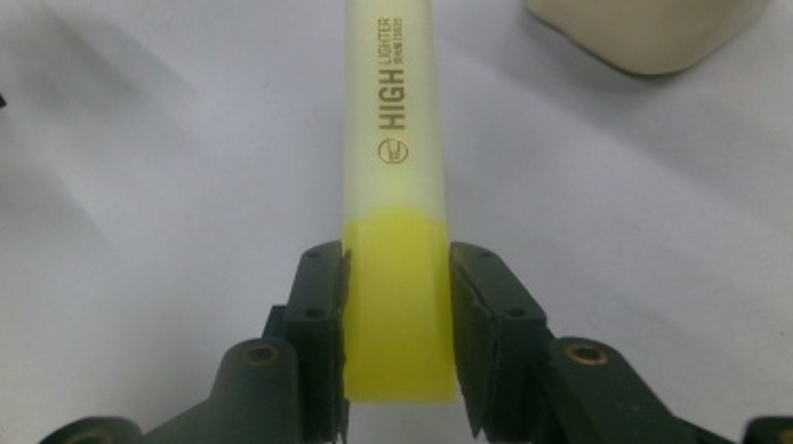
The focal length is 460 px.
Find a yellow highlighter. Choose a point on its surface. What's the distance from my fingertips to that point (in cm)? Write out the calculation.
Where the fingertips would meet: at (393, 279), depth ≈ 11.2 cm
Yellow highlighter: at (396, 198), depth ≈ 8.9 cm
Forward = object depth − fingertip depth = 8.9 − 11.2 = -2.3 cm
Right of the fingertips ≈ -0.1 cm
Down from the fingertips ≈ -1.7 cm
Total distance = √(forward² + right² + down²) = √((-2.3)² + (-0.1)² + (-1.7)²) = 2.9 cm
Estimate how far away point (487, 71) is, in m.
0.193
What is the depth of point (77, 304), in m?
0.184
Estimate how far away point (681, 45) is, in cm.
15.6
